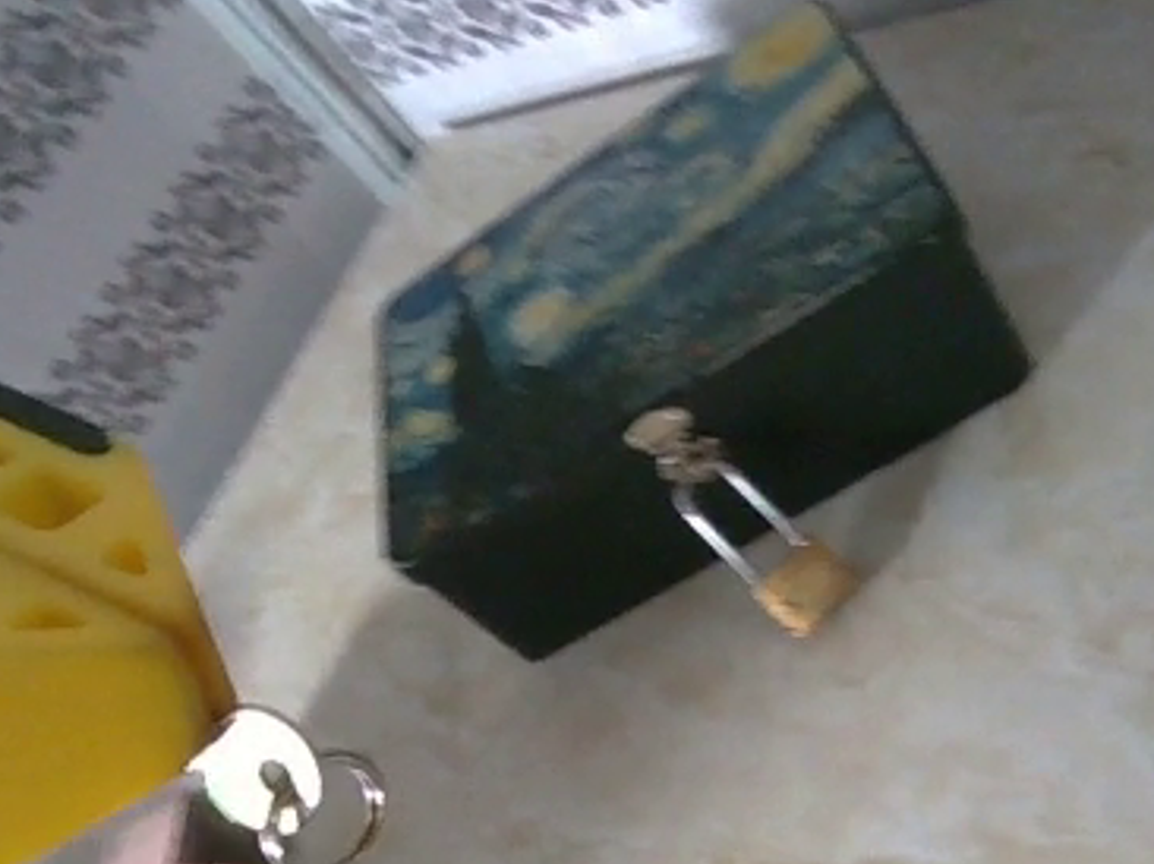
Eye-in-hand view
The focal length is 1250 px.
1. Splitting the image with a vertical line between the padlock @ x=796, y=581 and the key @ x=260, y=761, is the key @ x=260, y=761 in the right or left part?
left
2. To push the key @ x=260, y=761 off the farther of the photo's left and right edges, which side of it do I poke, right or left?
left
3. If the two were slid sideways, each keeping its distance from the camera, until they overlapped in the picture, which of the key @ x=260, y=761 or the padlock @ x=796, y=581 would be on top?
the key
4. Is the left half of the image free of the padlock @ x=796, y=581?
yes
